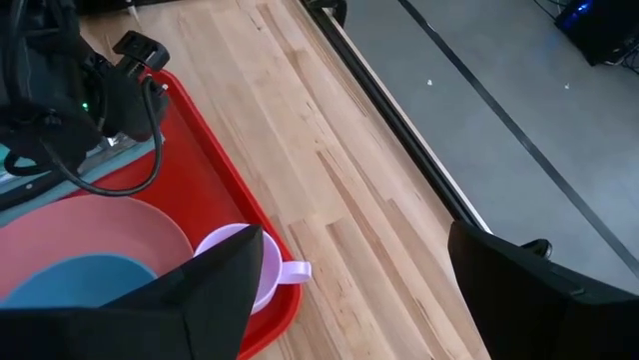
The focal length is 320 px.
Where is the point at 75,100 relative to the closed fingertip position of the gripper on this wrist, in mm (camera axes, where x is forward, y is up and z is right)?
(136, 80, -201)

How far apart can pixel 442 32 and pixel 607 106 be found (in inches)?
43.73

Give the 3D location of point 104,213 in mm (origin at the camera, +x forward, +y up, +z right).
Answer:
(391, -40, -269)

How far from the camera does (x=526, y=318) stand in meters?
0.071

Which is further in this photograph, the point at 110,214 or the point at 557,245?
the point at 557,245

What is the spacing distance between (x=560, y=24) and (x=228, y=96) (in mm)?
2727

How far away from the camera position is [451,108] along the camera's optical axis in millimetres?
1778

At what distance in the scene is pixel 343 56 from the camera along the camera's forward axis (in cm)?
59.8

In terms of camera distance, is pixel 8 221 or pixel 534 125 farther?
pixel 534 125

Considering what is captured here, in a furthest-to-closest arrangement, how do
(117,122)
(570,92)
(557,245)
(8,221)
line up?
(570,92)
(557,245)
(8,221)
(117,122)

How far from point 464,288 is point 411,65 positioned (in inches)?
77.83

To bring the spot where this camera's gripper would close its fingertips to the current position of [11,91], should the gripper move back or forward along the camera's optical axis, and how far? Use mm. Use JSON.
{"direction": "forward", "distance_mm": 99}

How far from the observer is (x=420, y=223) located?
47.2 cm

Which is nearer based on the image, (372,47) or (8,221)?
(8,221)

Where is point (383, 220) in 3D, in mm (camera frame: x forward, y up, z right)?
(465, -57, 83)

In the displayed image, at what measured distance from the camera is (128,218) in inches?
15.51

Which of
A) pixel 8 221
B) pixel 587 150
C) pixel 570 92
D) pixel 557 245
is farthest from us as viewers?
pixel 570 92

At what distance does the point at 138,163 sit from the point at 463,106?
68.72 inches

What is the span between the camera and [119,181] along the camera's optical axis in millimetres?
425

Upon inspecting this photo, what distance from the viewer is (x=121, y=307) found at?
2.20 inches

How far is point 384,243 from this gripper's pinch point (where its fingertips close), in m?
0.354

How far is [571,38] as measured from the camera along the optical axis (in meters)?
2.251

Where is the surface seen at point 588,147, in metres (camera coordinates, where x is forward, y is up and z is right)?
(1.807, 0.187, 1.477)

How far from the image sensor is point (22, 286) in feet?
0.937

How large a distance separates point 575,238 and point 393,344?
1.567 metres

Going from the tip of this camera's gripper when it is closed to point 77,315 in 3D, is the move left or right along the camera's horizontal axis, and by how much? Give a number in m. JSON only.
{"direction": "left", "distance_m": 0.038}

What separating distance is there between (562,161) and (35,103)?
210.3 centimetres
